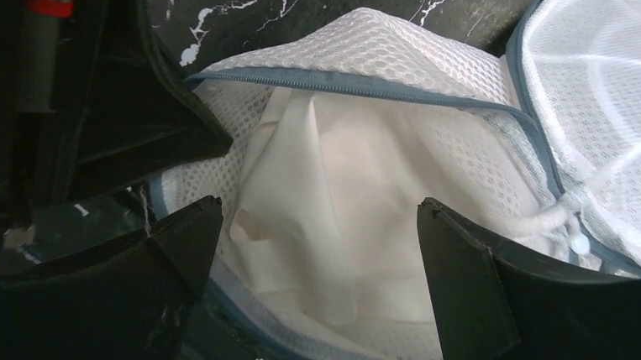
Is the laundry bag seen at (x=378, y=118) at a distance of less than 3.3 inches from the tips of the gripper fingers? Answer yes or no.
Yes
